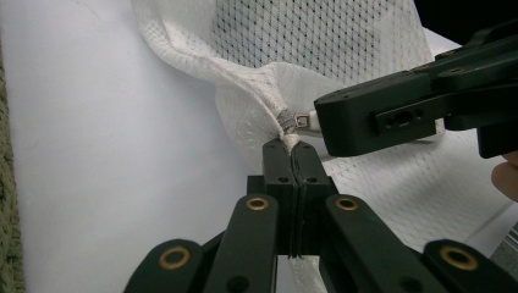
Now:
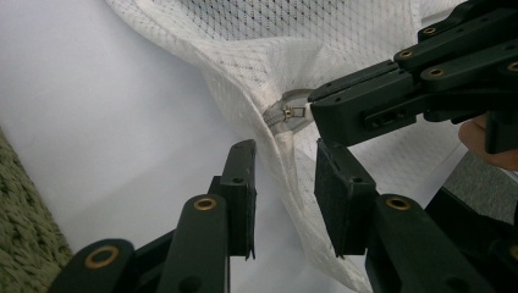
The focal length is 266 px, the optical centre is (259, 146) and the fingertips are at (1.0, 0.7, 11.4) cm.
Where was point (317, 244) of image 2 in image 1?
out of view
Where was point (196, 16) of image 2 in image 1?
[218, 54]
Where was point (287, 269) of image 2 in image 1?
out of view
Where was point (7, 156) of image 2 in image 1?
[0, 150]
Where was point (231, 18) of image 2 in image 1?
[249, 56]
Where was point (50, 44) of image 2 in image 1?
[85, 68]
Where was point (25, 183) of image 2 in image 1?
[5, 179]
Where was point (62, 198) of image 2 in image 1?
[40, 205]
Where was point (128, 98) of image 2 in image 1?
[142, 120]
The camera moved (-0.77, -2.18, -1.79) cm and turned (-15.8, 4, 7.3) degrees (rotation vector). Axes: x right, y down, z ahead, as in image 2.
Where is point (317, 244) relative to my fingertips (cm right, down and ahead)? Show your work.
Same point in image 1: out of view, so can't triangulate
Estimated depth ≈ 12.4 cm
Right of the camera = (x − centre x) × depth / focal length = (317 − 259) × 12.4 / 266 = 2.7 cm
Down from the camera = (y − centre y) × depth / focal length = (244 − 146) × 12.4 / 266 = 4.6 cm
Offset = (right, down, depth) − fingertips = (2.7, 4.6, 12.4) − (1.0, 0.7, 11.4) = (1.7, 3.9, 1.0) cm
Would the fingertips close on that exact spot? no
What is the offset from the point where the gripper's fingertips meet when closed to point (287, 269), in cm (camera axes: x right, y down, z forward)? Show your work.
Same point in image 1: out of view, so can't triangulate
Estimated depth ≈ 14.8 cm
Right of the camera = (x − centre x) × depth / focal length = (287 − 259) × 14.8 / 266 = 1.6 cm
Down from the camera = (y − centre y) × depth / focal length = (269 − 146) × 14.8 / 266 = 6.8 cm
Offset = (right, down, depth) − fingertips = (1.6, 6.8, 14.8) − (1.0, 0.7, 11.4) = (0.6, 6.1, 3.4) cm
Would the fingertips close on that exact spot? no
